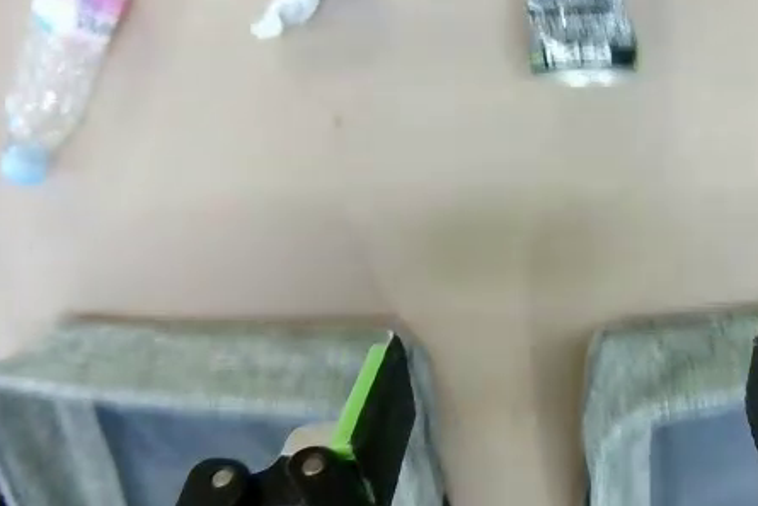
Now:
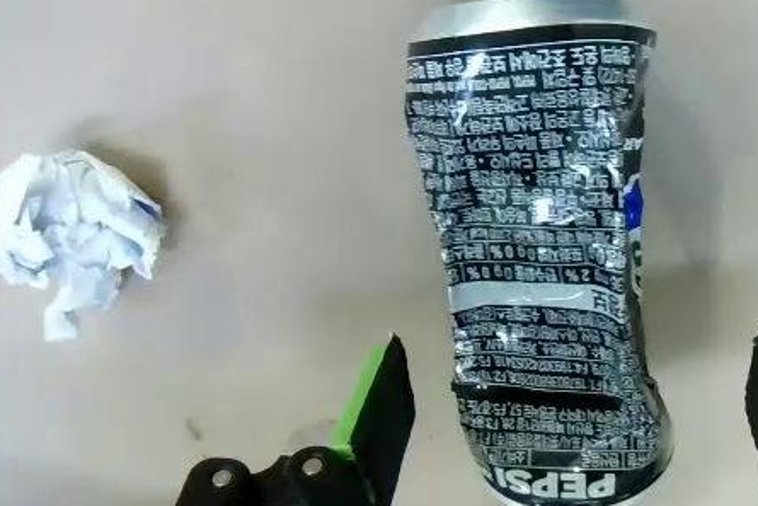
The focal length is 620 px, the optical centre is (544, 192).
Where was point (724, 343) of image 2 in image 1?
[675, 44]
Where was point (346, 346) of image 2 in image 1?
[455, 44]
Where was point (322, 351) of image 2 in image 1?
[439, 49]
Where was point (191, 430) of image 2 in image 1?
[331, 124]
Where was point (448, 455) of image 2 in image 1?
[511, 122]
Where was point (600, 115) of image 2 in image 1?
out of view
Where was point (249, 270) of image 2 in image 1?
[401, 0]
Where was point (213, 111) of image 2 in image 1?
out of view
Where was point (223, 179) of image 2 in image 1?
out of view
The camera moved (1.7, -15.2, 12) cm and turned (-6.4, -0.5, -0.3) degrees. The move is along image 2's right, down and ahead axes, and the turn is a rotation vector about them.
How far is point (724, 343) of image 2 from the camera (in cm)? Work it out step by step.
In image 1: (675, 44)
Lens distortion: too large to triangulate
Depth ≈ 17.3 cm
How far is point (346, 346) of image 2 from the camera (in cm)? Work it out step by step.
In image 1: (455, 44)
Lens distortion: too large to triangulate
Depth ≈ 17.1 cm
